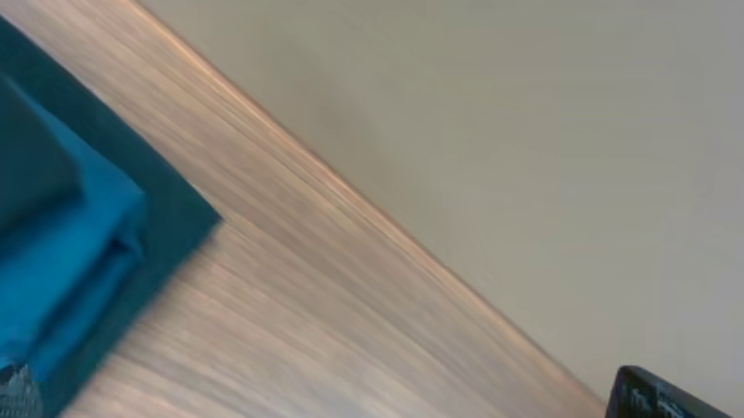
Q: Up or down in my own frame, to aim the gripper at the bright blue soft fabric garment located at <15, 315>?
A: Down.
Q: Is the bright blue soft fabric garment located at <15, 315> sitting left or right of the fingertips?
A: Left.
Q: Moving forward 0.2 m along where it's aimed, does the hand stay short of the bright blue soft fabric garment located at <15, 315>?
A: Nope.
